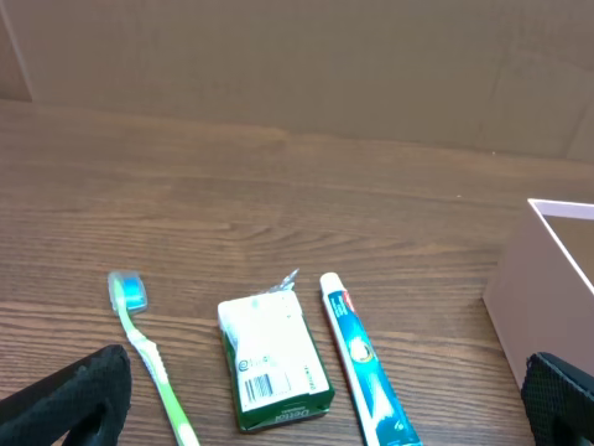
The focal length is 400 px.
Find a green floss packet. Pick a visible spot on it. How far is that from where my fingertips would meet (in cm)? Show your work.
Where the fingertips would meet: pixel (326, 366), depth: about 9.5 cm
Green floss packet: pixel (271, 362), depth: about 24.3 cm
Forward = object depth - fingertip depth = 24.3 - 9.5 = 14.8 cm
Right of the fingertips: about -3.5 cm
Down from the fingertips: about 5.0 cm
Total distance = sqrt(forward^2 + right^2 + down^2) = sqrt(14.8^2 + (-3.5)^2 + 5.0^2) = 16.0 cm
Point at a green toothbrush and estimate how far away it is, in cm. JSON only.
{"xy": [150, 359], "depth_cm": 26.1}
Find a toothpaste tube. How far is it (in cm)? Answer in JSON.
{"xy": [360, 359], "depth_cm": 26.6}
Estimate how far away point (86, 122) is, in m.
0.547
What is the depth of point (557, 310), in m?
0.251
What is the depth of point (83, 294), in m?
0.307
